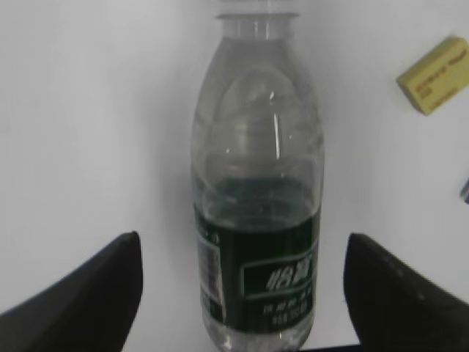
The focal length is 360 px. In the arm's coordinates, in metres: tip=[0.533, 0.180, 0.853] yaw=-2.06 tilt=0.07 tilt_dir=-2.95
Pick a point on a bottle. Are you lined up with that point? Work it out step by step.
Bottle: pixel (258, 139)
Going straight down, the gripper lands at: (238, 222)
Gap right in the picture ~ 0.008 m
Gap up in the picture ~ 0.035 m
Picture right, in the arm's axes = (cos(yaw), sin(yaw)) = (cos(-2.06), sin(-2.06)) = (-0.470, -0.883)
Picture up, in the arm's axes = (-sin(yaw), cos(yaw)) = (0.883, -0.470)
Move = gap right * picture right + gap up * picture up = 0.008 * (-0.470, -0.883) + 0.035 * (0.883, -0.470) = (0.027, -0.024) m
Target = tip + move = (0.533, 0.180) + (0.027, -0.024) = (0.560, 0.156) m
Length of the move = sqrt(0.027**2 + (-0.024)**2) = 0.036 m
Lined up (within 0.02 m)? 0.036 >= 0.02, so no
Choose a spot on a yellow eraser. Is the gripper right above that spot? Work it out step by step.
Yellow eraser: pixel (438, 76)
Going straight down, the gripper lands at: (238, 222)
Gap right in the picture ~ 0.096 m
Gap up in the picture ~ 0.050 m
Picture right, in the arm's axes = (cos(yaw), sin(yaw)) = (cos(-2.06), sin(-2.06)) = (-0.470, -0.883)
Picture up, in the arm's axes = (-sin(yaw), cos(yaw)) = (0.883, -0.470)
Move = gap right * picture right + gap up * picture up = 0.096 * (-0.470, -0.883) + 0.050 * (0.883, -0.470) = (-0.001, -0.108) m
Target = tip + move = (0.533, 0.180) + (-0.001, -0.108) = (0.532, 0.072) m
Length of the move = sqrt((-0.001)**2 + (-0.108)**2) = 0.108 m
Lined up (within 0.02 m)? 0.108 >= 0.02, so no
